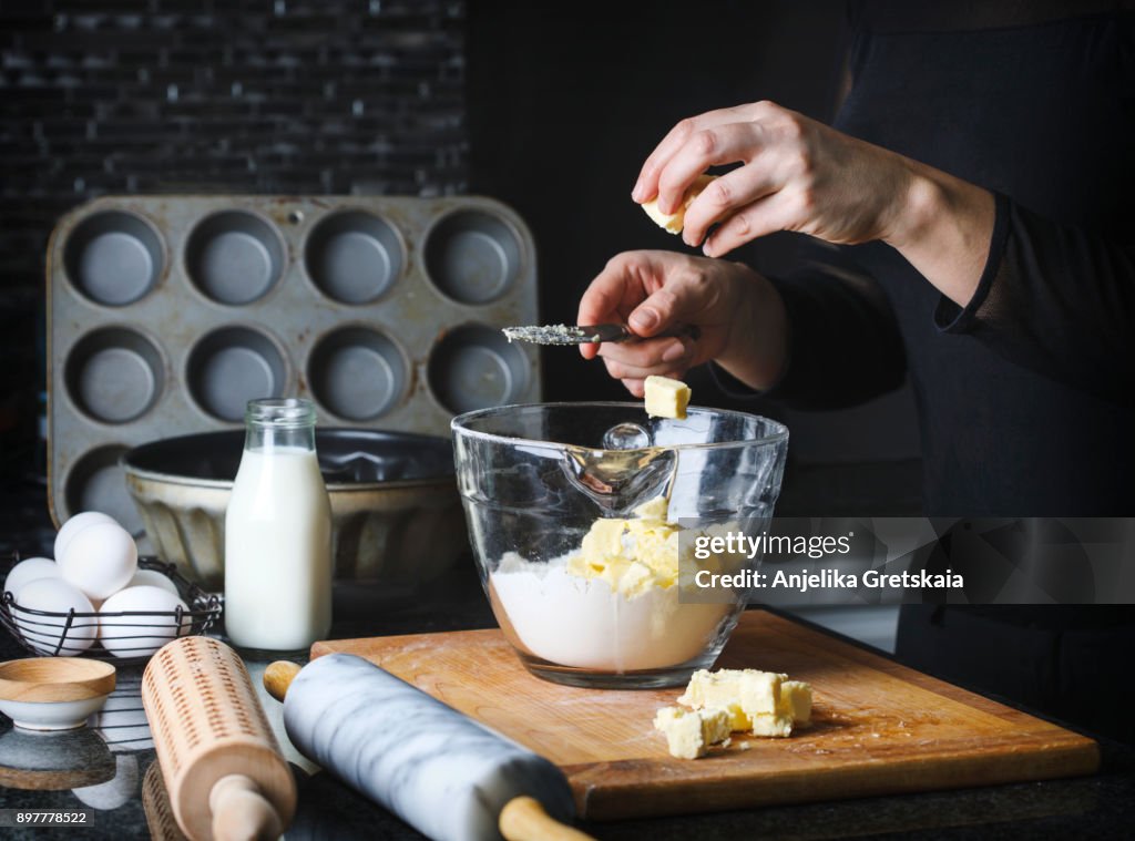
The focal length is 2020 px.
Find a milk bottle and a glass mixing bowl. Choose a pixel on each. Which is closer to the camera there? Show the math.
Milk bottle: pixel (277, 532), depth ≈ 103.3 cm
Glass mixing bowl: pixel (624, 560), depth ≈ 92.4 cm
Compare the depths: 92.4 < 103.3
Answer: glass mixing bowl
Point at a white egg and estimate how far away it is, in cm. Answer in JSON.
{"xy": [140, 625], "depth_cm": 98.9}
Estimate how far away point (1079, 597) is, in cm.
119.3
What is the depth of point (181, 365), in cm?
147.7
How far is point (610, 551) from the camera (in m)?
0.925
